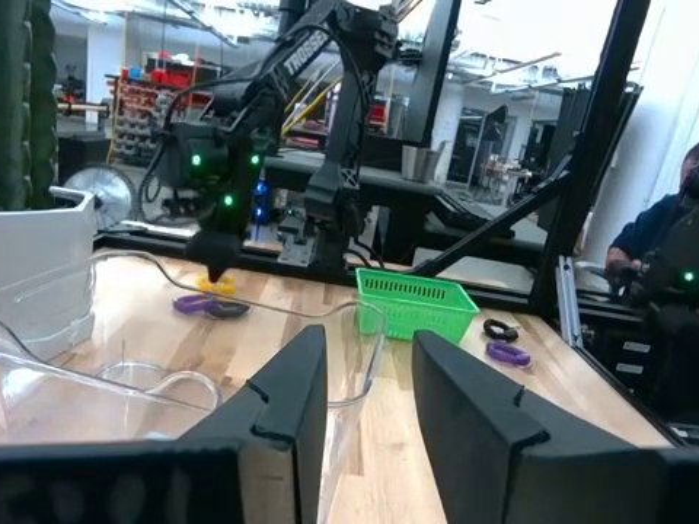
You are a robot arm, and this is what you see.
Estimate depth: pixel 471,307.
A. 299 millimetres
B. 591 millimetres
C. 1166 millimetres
B

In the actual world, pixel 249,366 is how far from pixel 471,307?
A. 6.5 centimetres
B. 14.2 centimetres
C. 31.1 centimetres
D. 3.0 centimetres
C

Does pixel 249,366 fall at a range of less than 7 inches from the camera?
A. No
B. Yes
A

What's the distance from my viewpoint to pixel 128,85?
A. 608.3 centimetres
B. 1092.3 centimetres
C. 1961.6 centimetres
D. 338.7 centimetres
D

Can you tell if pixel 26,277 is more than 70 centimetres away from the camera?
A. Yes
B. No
B

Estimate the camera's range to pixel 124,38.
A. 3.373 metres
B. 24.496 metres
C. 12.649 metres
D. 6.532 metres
A

